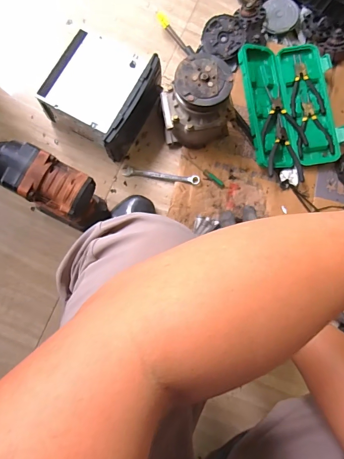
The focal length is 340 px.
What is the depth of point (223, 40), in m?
0.796
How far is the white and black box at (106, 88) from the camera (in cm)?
70.5
